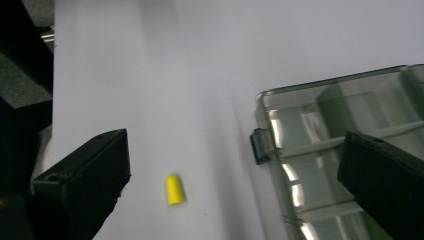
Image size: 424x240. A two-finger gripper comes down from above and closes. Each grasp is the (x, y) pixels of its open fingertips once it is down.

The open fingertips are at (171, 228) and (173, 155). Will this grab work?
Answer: Yes

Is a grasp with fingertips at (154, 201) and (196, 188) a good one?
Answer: Yes

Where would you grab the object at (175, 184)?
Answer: [[155, 196], [192, 183]]

